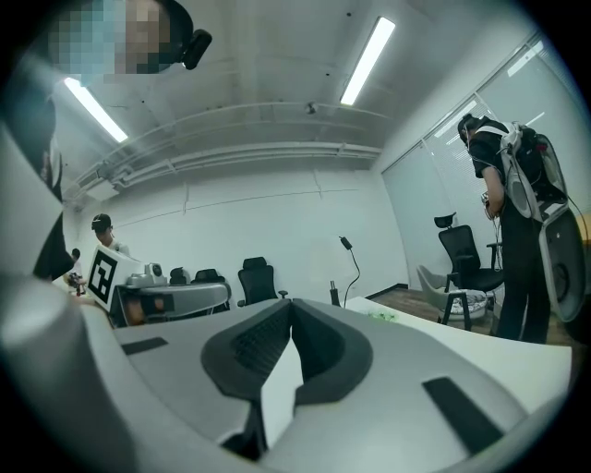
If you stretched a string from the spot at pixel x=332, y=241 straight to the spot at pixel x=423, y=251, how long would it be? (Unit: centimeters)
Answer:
Going straight from the spot at pixel x=332, y=241 to the spot at pixel x=423, y=251 covers 162 cm.
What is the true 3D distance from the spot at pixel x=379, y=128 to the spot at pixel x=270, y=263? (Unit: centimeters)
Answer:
Taking depth into account, the spot at pixel x=379, y=128 and the spot at pixel x=270, y=263 are 341 cm apart.
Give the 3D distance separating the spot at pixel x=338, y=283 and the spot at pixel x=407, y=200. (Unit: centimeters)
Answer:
The distance of the spot at pixel x=338, y=283 from the spot at pixel x=407, y=200 is about 193 cm.
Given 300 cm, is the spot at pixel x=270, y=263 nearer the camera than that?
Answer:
Yes.
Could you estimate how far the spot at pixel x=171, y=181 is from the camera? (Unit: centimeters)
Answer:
Looking through the camera, the spot at pixel x=171, y=181 is about 214 cm away.
